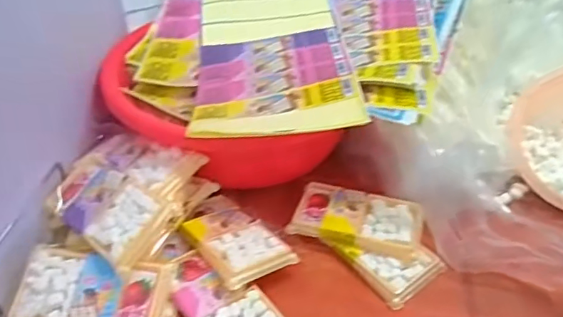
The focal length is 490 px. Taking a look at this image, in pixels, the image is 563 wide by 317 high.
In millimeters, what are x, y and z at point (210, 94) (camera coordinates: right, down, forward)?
(-79, -71, 546)

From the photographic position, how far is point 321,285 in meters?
0.48

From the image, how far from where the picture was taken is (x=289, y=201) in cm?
59.0

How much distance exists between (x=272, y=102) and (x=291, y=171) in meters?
0.09

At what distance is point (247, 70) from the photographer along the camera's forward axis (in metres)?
0.57

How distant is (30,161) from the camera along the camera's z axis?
0.72 metres

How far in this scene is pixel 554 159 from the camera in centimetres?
56.0

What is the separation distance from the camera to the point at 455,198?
18.88 inches

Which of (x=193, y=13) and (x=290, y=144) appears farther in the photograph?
(x=193, y=13)

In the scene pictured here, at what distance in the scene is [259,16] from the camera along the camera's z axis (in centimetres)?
65.0

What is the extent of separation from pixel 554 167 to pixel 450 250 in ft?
0.59

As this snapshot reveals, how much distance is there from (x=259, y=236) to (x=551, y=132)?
0.38 metres

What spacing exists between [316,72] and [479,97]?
20.3cm

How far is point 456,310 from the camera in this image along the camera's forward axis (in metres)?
0.45

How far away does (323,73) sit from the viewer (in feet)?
1.75

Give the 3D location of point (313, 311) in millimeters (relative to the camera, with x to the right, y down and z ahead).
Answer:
(31, 146, 458)

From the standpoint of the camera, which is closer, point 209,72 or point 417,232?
point 417,232

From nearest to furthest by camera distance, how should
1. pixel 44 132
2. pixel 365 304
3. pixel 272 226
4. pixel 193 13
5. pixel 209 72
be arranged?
pixel 365 304
pixel 272 226
pixel 209 72
pixel 193 13
pixel 44 132

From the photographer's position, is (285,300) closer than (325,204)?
Yes

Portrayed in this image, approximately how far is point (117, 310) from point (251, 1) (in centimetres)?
43.4

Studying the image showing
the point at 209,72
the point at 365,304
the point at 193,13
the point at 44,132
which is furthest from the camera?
the point at 44,132

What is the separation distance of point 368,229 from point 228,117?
0.18 meters

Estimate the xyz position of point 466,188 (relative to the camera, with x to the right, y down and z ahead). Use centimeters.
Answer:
(18.5, 3.0, 48.5)
